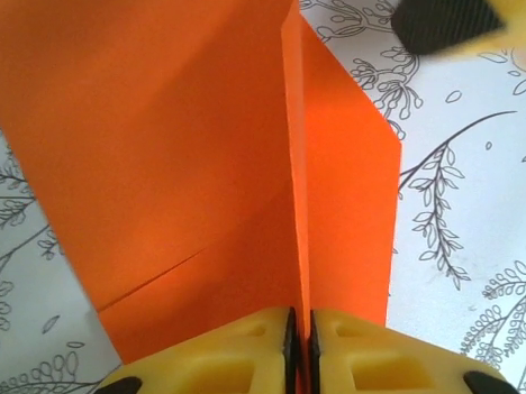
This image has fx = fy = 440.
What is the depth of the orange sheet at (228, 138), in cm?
12.7
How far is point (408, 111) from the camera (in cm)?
14.1
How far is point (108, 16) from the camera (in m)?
0.133
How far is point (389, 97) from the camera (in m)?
0.142
